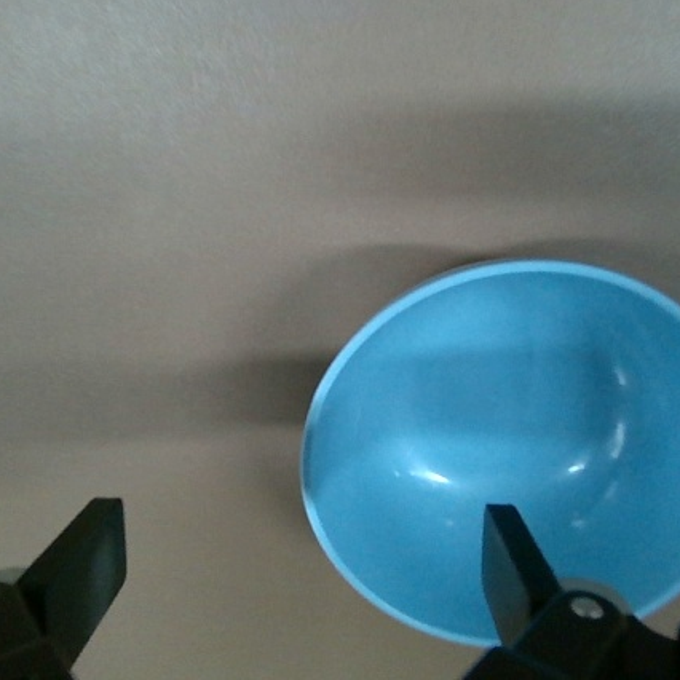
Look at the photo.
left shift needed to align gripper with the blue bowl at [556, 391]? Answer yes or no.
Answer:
No.
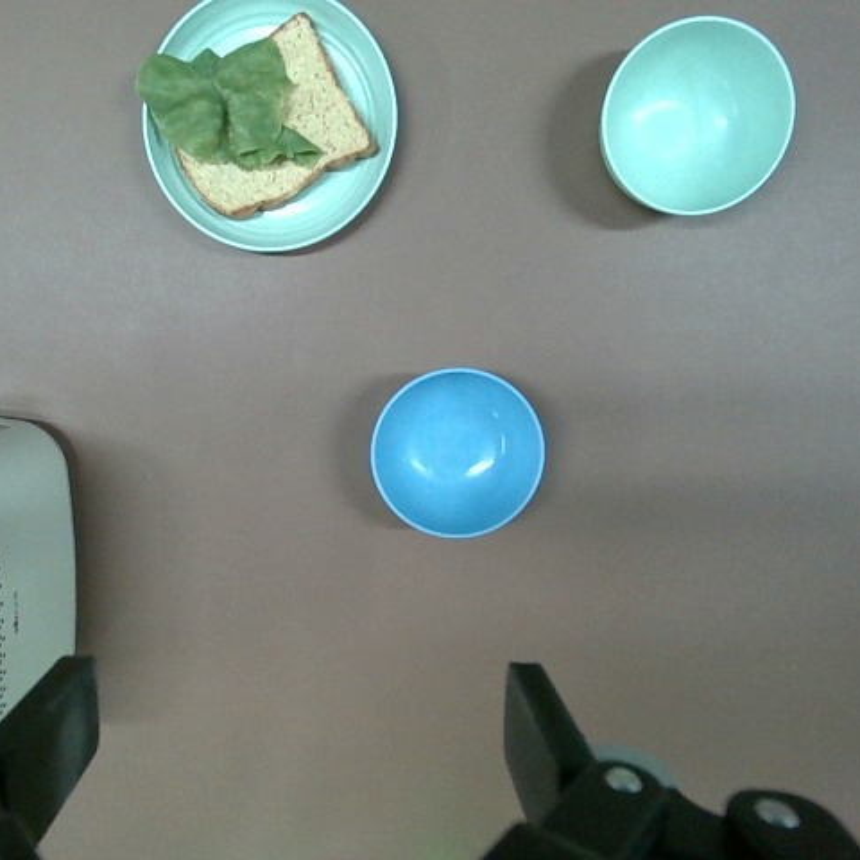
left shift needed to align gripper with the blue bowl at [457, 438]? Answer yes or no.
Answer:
No.
